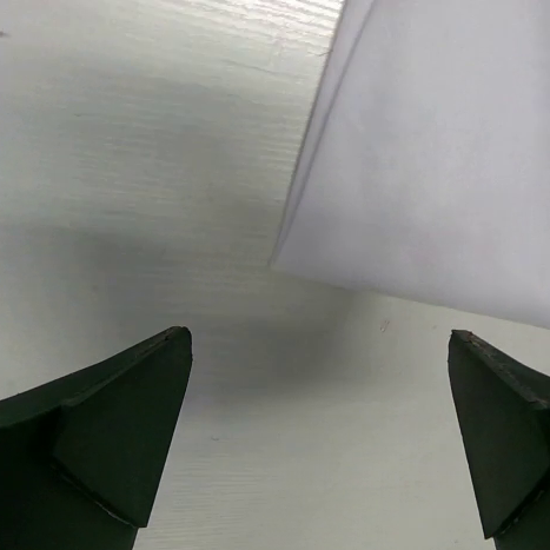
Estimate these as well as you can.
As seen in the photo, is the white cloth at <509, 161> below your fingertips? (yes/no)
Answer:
No
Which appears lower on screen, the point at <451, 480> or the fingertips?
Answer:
The point at <451, 480>
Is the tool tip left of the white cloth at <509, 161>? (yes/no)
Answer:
Yes
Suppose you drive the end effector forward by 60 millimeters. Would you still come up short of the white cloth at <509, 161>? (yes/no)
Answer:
Yes
